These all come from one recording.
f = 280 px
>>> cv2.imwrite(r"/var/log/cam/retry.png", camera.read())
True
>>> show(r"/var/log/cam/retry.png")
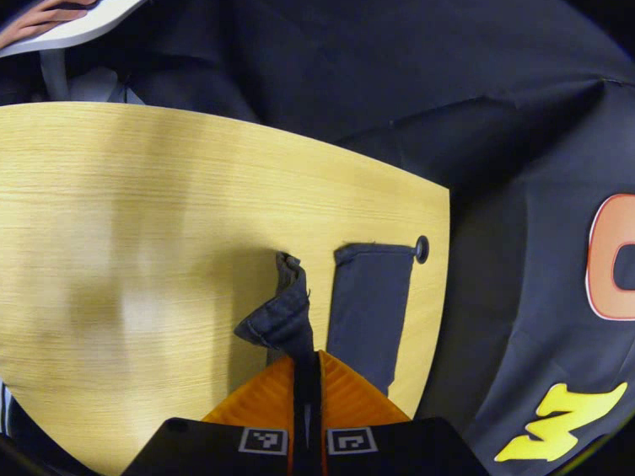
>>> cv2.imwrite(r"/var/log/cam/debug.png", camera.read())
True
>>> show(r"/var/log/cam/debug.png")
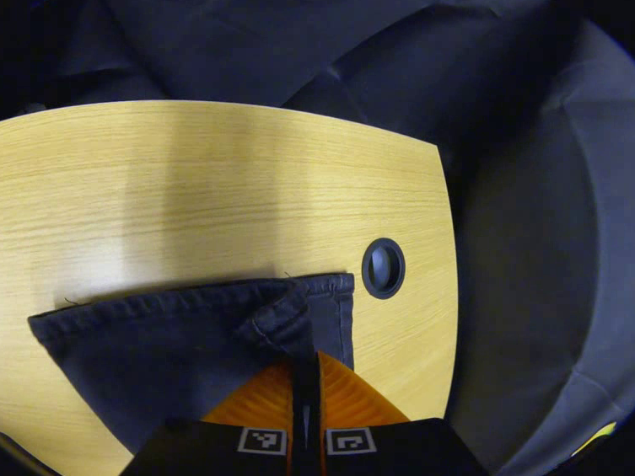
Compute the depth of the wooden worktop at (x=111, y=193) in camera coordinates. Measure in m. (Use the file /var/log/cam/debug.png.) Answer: 0.127
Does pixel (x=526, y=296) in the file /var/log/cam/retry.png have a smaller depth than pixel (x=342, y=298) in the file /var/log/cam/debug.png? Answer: No.
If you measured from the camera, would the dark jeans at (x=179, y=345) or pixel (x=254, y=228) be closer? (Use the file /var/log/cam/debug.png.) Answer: dark jeans at (x=179, y=345)
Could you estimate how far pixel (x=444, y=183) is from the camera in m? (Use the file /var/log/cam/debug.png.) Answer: 0.316
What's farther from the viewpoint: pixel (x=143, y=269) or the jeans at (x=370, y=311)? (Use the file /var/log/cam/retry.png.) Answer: jeans at (x=370, y=311)
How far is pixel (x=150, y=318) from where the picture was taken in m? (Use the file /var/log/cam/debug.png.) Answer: 0.125
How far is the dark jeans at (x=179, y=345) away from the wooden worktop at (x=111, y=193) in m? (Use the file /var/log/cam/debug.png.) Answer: 0.112
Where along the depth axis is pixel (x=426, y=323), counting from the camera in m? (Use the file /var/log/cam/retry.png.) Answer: 0.498
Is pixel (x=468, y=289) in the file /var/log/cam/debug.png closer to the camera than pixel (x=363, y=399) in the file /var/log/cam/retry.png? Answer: No.
